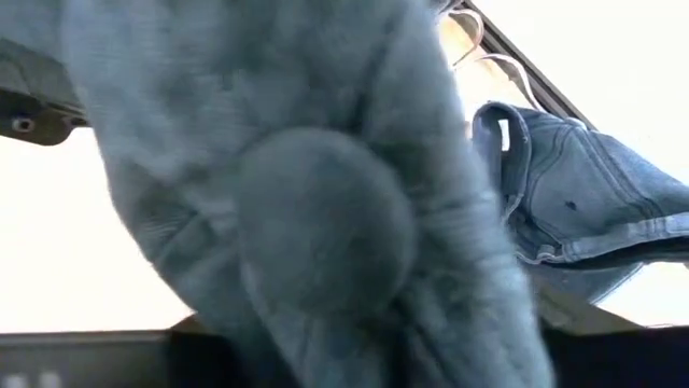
(1) What's the depth of the surface at (267, 364) in this frame?
Solution: 62mm
(2) Which object lies further away from the lens, the surface at (9, 57) or the surface at (13, 110)?
Solution: the surface at (13, 110)
(3) How far apart are the surface at (9, 57) and the surface at (267, 364) in real space, point to point?
Solution: 96mm
(4) How far is the surface at (670, 165) from me, looking through this camera?
Solution: 361mm
